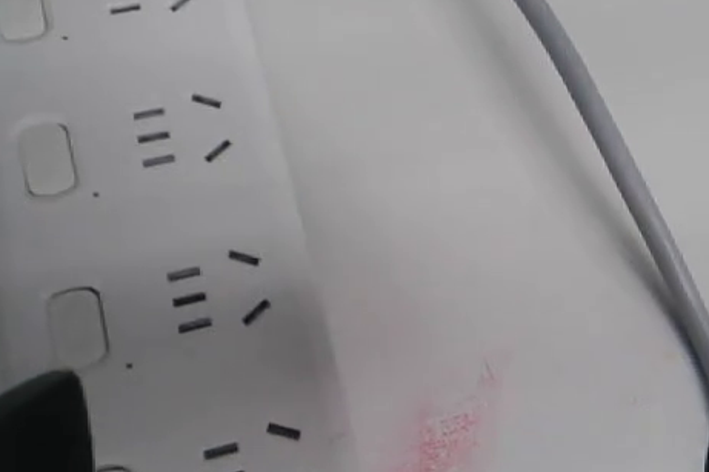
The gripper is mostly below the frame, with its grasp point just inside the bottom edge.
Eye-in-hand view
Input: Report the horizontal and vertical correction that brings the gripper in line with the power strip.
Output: 5.6 cm left and 0.8 cm up in the gripper frame.
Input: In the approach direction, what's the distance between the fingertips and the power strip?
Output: 6.6 cm more.
